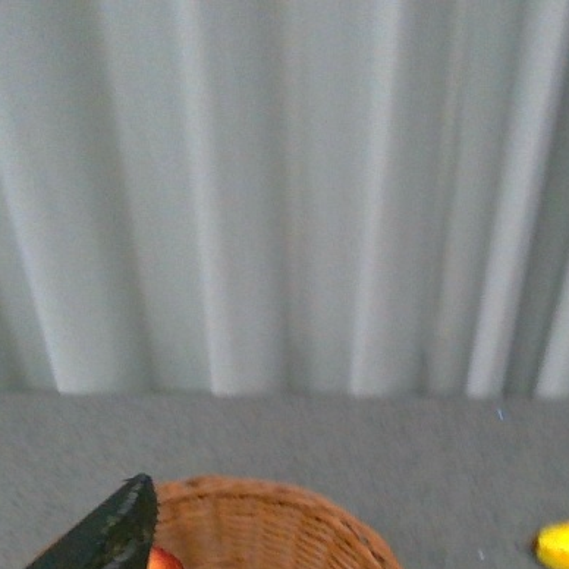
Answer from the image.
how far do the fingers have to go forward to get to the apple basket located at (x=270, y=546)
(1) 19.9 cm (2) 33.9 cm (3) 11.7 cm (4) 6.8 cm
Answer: 1
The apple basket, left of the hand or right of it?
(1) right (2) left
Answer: 2
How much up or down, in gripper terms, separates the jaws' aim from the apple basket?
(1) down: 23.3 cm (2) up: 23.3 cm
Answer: 1
